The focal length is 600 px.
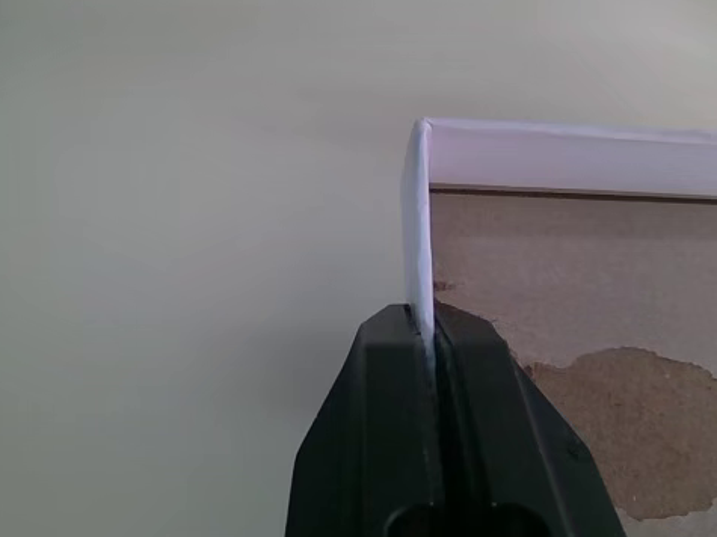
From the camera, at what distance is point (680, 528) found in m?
0.093

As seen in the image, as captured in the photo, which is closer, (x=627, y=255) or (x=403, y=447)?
(x=403, y=447)

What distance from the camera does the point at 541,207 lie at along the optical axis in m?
0.121

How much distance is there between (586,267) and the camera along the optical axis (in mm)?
115

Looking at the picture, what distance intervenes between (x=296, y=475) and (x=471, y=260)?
2.47 inches

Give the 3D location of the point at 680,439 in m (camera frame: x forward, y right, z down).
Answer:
(0.100, 0.055, 0.029)

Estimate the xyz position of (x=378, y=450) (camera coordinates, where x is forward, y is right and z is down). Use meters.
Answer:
(0.061, 0.002, 0.019)

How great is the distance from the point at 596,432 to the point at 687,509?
18 mm

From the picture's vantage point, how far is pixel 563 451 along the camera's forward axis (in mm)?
63

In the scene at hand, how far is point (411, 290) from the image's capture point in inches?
3.69

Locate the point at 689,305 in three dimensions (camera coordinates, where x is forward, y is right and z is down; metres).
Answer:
(0.113, 0.064, 0.007)

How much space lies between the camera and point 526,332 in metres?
0.107

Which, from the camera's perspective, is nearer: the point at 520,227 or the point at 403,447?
the point at 403,447

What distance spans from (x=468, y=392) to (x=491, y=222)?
5.8cm

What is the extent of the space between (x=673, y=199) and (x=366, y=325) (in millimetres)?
80

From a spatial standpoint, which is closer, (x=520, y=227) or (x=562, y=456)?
(x=562, y=456)

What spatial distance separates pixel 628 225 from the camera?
0.397ft

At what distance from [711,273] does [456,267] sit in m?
0.052

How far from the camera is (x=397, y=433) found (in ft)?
0.206

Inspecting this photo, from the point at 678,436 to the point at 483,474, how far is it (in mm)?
61

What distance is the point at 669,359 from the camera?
10.6 centimetres
